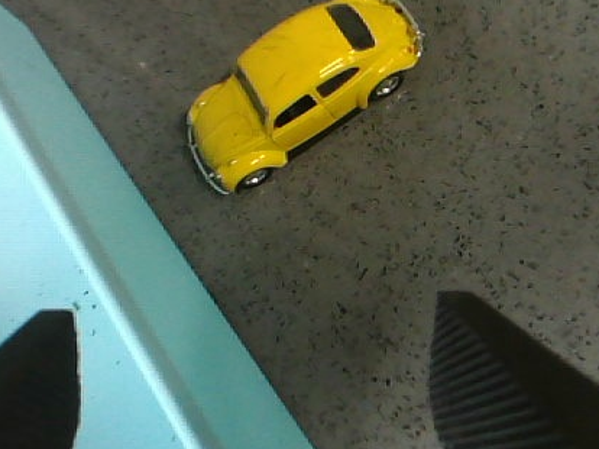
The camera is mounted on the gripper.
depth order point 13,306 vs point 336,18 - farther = point 13,306
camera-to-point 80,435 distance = 32.3cm
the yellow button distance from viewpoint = not visible
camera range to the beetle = 27.7cm
